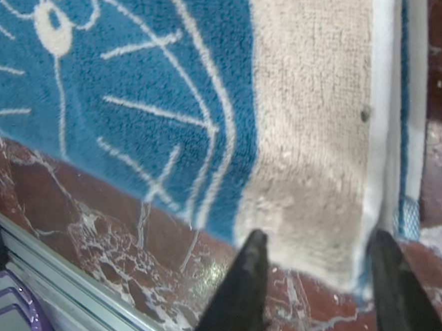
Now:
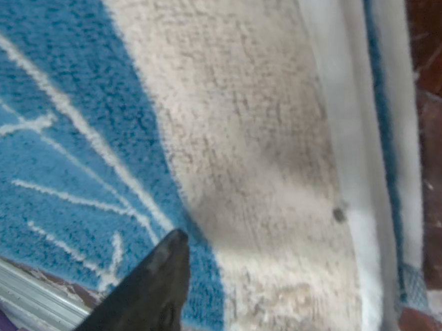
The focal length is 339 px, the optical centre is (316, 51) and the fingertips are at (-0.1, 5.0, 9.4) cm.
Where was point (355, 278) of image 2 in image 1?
[361, 188]
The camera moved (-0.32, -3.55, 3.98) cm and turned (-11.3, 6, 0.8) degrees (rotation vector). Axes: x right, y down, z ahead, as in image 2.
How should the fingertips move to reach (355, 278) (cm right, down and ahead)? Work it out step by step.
Match in image 1: (361, 188)
Lens distortion: small
With the camera's turn undone = (361, 188) rotated by (11.3, -6, -0.8) degrees = (325, 114)
Shift in y = 114 - 278 = -164 px
Pixels from centre = 114 - 51 = 63 px
Depth = (focal length · move down - pixels from centre · move ahead) / shift = (339 · (-3.55) - 63 · 3.98) / (-164) = (-1203.45 - 250.74) / (-164) = -1454.19 / (-164) = 8.9 cm
Right of the camera ≈ 1.0 cm
Down from the camera ≈ 5.6 cm
Offset = (right, down, depth) - fingertips = (1.0, 5.6, 8.9) - (-0.1, 5.0, 9.4) = (1.1, 0.6, -0.5) cm
Would the fingertips close on that exact spot? yes
